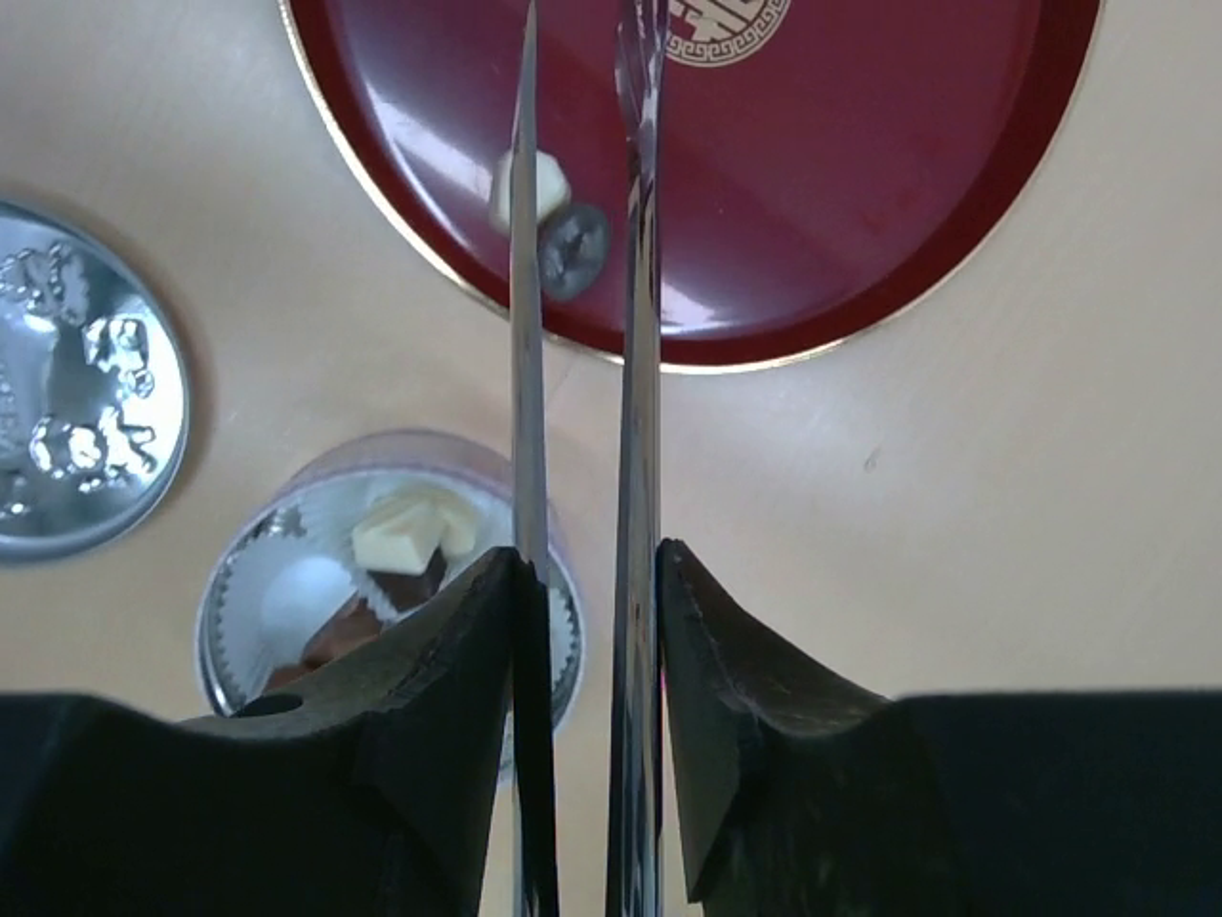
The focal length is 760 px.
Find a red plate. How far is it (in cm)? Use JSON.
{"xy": [850, 142], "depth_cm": 30.4}
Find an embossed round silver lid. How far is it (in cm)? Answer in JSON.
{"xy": [90, 362], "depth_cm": 28.2}
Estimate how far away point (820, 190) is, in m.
0.306
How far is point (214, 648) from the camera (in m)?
0.268
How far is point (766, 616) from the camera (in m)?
0.351
